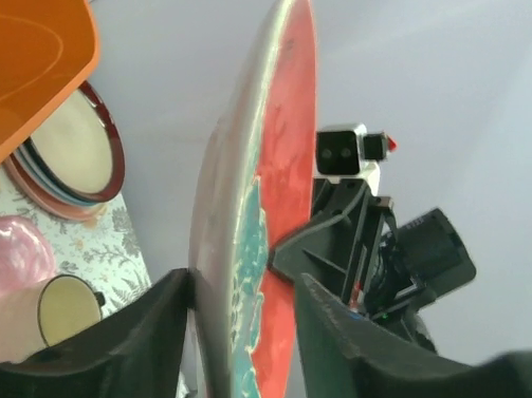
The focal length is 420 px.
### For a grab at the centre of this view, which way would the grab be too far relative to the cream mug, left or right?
Right.

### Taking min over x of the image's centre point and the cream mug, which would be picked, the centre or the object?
The object.

